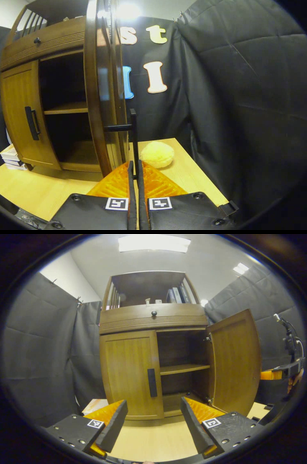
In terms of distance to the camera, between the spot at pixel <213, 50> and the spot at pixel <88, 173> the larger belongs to the spot at pixel <213, 50>.
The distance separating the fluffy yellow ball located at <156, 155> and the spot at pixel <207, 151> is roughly 58 cm.
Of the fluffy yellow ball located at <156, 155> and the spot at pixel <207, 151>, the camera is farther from the spot at pixel <207, 151>.
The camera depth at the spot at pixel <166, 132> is 140 cm.
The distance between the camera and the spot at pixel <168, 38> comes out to 134 cm.
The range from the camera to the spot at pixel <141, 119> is 137 cm.
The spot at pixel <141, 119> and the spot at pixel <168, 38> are 116 cm apart.
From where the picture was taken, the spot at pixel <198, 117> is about 108 cm away.
